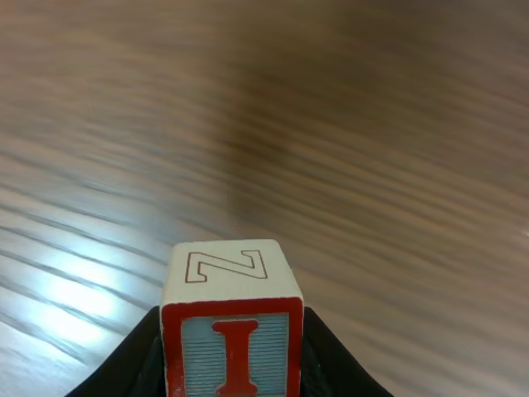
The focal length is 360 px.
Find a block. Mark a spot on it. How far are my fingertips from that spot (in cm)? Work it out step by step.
Where the fingertips would meet: at (226, 325), depth ≈ 9.5 cm
Block: at (233, 297), depth ≈ 7.3 cm
Forward = object depth − fingertip depth = 7.3 − 9.5 = -2.2 cm
Right of the fingertips ≈ 0.2 cm
Down from the fingertips ≈ -1.4 cm
Total distance = √(forward² + right² + down²) = √((-2.2)² + 0.2² + (-1.4)²) = 2.6 cm
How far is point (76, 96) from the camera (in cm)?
14.5
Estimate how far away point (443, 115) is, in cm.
15.6
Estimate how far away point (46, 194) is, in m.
0.151
